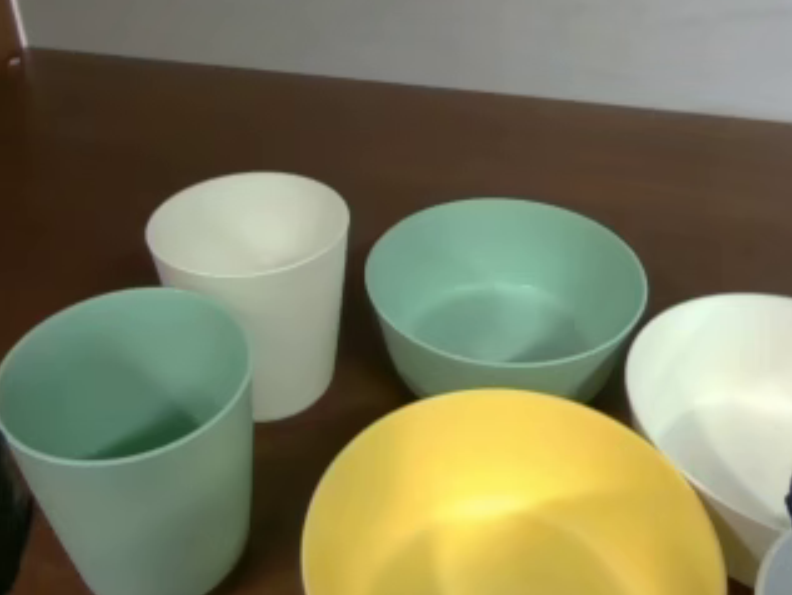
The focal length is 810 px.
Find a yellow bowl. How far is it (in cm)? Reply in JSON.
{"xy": [500, 518], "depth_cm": 28.7}
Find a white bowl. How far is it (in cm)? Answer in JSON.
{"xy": [750, 366], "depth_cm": 34.1}
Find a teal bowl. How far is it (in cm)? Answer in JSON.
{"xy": [505, 281], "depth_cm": 40.9}
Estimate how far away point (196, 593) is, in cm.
26.1
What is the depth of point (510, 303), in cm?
40.3
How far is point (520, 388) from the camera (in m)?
0.298
